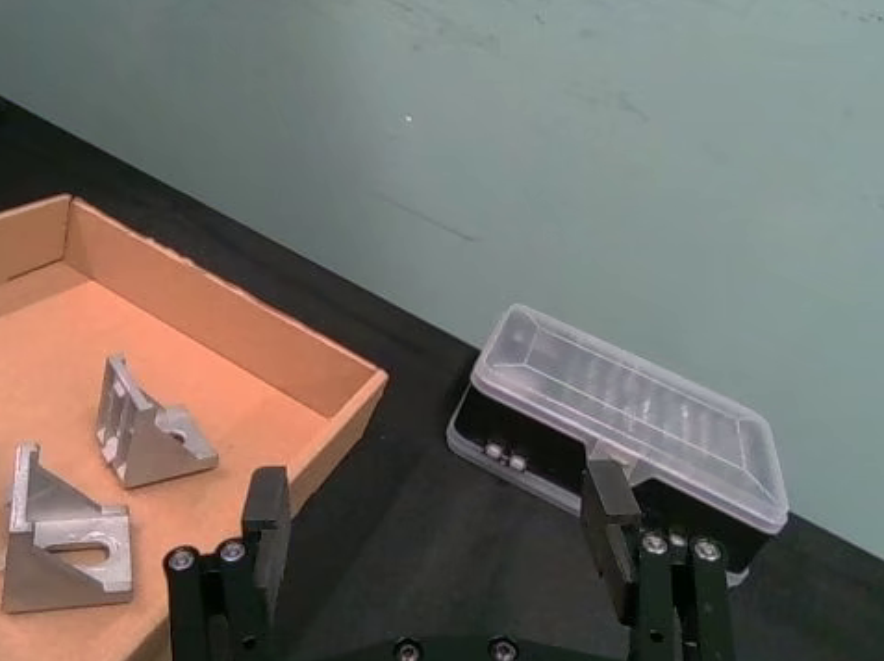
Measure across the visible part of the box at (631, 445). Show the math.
Real size ≈ 15.6 cm
Opposite edges: (473, 374), (787, 516)
Size in the image = √((787 - 473)² + (516 - 374)²) = 345 px
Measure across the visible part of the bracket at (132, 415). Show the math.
Real size ≈ 5.0 cm
Opposite edges: (103, 374), (176, 477)
Size in the image = √((176 - 103)² + (477 - 374)²) = 126 px
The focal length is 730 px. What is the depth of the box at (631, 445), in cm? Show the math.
Distance = focal length · real size / size in the image = 730 · 15.6 / 345 = 33.0 cm
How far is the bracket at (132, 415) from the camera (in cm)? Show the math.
Distance = focal length · real size / size in the image = 730 · 5.0 / 126 = 29.0 cm
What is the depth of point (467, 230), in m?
0.728
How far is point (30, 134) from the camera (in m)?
0.525
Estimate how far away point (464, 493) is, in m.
0.344
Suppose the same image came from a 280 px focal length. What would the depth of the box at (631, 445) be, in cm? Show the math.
Distance = focal length · real size / size in the image = 280 · 15.6 / 345 = 12.7 cm
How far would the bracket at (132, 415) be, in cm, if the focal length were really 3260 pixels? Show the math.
Distance = focal length · real size / size in the image = 3260 · 5.0 / 126 = 129.4 cm
